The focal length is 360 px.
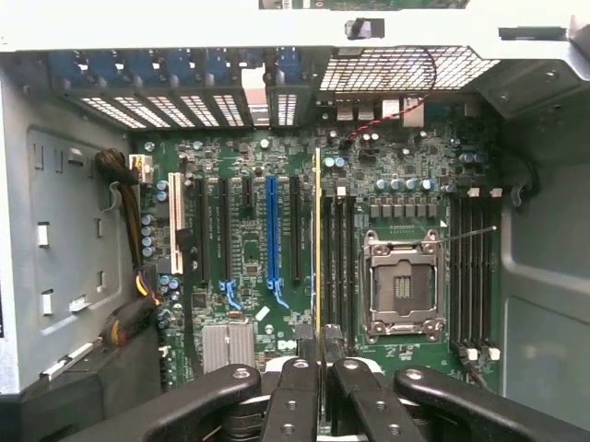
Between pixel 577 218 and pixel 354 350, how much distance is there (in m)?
0.202

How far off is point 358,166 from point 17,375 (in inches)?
10.89

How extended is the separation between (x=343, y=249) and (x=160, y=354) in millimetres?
188

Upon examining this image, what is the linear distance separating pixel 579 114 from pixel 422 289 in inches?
6.96

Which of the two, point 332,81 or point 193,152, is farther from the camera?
point 193,152

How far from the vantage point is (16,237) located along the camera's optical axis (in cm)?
18.0

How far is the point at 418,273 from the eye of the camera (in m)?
0.330

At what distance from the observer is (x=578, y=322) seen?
0.251 m

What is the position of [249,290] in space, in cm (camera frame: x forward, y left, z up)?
(32.7, 4.0, -5.9)

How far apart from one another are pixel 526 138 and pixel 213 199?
0.269 m

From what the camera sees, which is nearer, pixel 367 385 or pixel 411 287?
pixel 367 385

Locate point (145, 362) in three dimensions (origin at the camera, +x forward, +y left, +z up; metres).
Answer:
(0.275, 0.113, -0.104)

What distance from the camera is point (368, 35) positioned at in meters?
0.173

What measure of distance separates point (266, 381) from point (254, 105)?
7.85 inches

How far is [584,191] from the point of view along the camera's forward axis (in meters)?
0.246

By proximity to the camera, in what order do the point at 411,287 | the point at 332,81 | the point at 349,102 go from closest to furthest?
the point at 332,81 < the point at 349,102 < the point at 411,287

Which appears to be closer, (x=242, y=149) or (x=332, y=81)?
(x=332, y=81)

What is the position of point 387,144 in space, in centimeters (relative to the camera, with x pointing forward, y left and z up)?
(32.7, -8.4, 7.4)

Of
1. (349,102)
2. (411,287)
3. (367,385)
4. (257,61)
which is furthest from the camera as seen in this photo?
(411,287)

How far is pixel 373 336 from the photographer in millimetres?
333

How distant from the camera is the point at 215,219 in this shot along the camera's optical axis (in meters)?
0.324

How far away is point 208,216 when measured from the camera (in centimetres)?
32.3

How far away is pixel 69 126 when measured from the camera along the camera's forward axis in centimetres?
22.8
